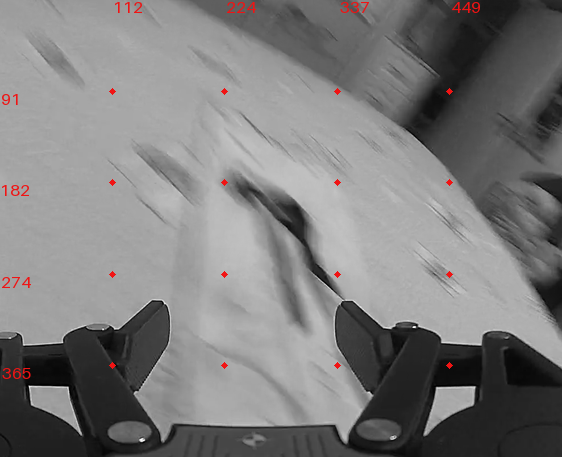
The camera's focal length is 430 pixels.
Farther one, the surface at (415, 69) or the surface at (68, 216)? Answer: the surface at (415, 69)
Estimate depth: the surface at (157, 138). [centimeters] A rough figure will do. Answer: approx. 57 cm
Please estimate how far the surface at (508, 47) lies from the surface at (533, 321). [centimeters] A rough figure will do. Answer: approx. 297 cm
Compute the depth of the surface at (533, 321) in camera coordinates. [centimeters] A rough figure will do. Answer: approx. 92 cm
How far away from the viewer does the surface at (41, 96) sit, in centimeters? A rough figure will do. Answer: approx. 47 cm
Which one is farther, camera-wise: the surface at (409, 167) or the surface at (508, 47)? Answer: the surface at (508, 47)
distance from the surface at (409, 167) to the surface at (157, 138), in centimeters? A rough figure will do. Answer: approx. 96 cm
